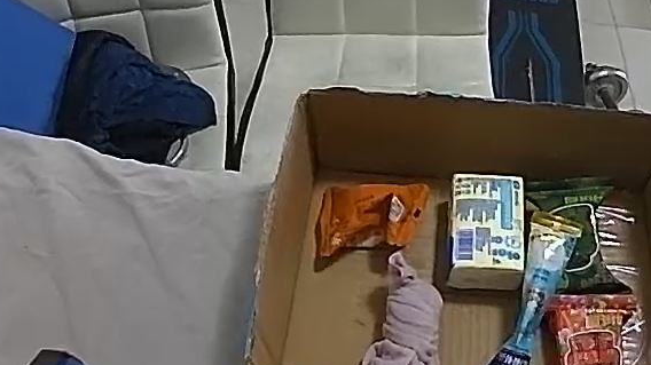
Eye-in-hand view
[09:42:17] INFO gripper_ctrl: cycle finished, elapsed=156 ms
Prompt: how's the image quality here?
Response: it's a bit soft and grainy, so the small print is hard to read.

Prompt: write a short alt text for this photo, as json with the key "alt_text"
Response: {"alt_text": "an open cardboard box holding a few colourful packets and a rolled-up cloth, next to a pale sheet"}

Prompt: To grasp the pale tissue pack at [486, 232], what opening width is needed? Answer in millimeters.
Response: 62 millimetres

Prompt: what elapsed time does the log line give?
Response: the log line gives an elapsed time of 156 ms.

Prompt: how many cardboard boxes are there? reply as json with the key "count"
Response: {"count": 1}

